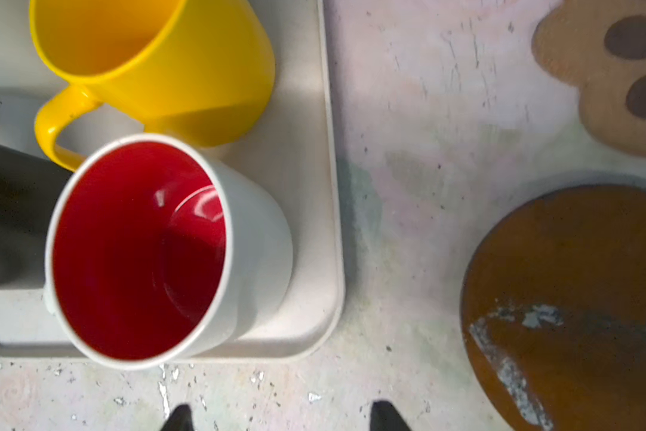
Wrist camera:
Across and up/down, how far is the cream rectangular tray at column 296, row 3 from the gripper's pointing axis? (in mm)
Right: 13 millimeters, up: 72 millimeters

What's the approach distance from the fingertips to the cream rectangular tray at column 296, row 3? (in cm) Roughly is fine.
Approximately 21 centimeters

